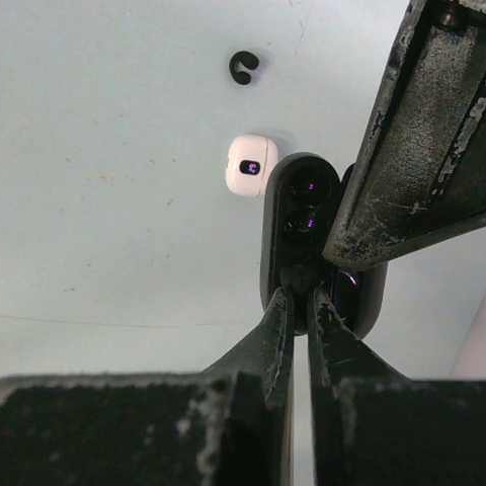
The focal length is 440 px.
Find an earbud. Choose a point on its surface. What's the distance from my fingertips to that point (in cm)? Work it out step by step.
Where the fingertips would meet: at (302, 295), depth ≈ 14.9 cm
Earbud: at (242, 58), depth ≈ 36.3 cm
Forward = object depth - fingertip depth = 36.3 - 14.9 = 21.4 cm
Right of the fingertips ≈ -5.1 cm
Down from the fingertips ≈ -17.4 cm
Distance = √(forward² + right² + down²) = √(21.4² + (-5.1)² + (-17.4)²) = 28.0 cm
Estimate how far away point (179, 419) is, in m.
0.033
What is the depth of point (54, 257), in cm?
35.1
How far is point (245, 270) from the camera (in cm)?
43.5
